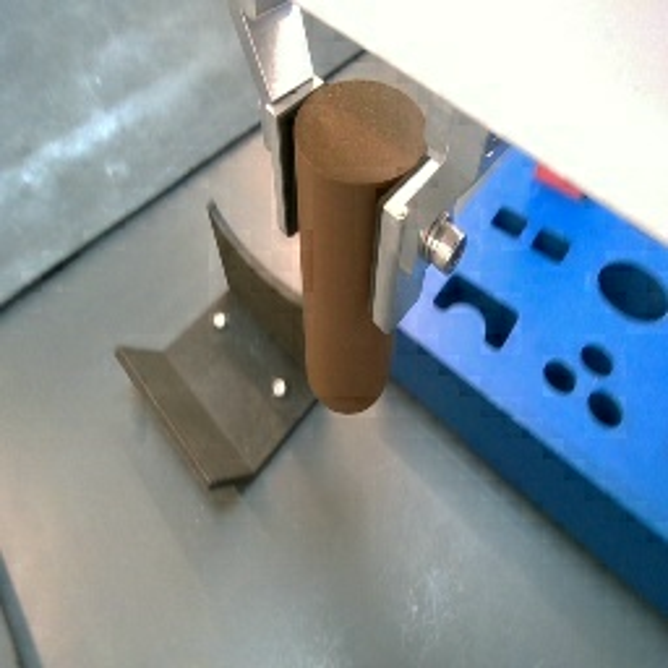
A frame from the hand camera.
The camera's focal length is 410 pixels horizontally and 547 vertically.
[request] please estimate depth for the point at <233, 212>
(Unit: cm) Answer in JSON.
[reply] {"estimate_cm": 42.5}
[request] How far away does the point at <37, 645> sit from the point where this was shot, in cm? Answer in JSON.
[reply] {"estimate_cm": 24.0}
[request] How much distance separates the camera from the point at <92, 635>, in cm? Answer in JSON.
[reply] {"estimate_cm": 24.0}
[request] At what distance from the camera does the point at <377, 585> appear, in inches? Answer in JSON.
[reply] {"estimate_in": 9.6}
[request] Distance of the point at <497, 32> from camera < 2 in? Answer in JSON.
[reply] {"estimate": false}
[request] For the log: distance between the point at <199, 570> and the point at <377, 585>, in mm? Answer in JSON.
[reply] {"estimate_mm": 111}
